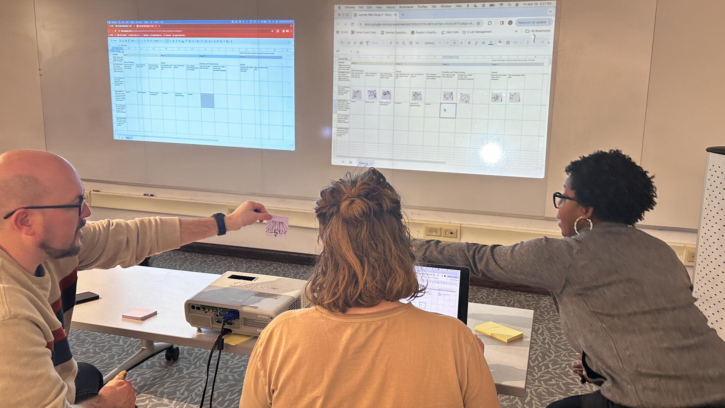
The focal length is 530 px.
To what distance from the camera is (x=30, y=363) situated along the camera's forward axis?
3.80ft

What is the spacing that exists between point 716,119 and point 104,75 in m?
4.30

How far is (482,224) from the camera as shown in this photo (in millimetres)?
3590

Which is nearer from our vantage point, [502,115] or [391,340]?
[391,340]

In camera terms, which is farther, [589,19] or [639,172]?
[589,19]

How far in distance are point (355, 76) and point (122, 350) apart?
2.21 m

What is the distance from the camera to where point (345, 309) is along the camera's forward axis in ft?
3.72

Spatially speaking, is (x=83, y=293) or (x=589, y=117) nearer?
(x=83, y=293)

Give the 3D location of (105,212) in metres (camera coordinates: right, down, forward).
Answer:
(-2.16, 0.07, 4.54)

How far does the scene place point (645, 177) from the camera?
1.54 metres

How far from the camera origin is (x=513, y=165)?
3465 millimetres

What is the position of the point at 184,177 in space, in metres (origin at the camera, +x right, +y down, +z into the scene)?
(-1.39, -0.21, 4.23)

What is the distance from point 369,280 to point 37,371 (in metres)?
0.74

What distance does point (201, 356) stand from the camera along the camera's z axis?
282cm

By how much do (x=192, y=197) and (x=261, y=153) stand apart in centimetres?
71

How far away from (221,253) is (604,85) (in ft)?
10.2

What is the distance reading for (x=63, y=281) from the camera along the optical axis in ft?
5.41

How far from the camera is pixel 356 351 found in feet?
3.62

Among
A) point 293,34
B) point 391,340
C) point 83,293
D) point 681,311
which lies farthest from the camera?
point 293,34

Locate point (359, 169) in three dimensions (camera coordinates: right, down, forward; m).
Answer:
(-0.01, -0.09, 1.38)

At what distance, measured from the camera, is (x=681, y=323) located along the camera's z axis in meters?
1.39

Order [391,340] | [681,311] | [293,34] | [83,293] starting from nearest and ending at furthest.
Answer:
[391,340]
[681,311]
[83,293]
[293,34]

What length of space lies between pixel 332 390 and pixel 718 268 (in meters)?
1.92
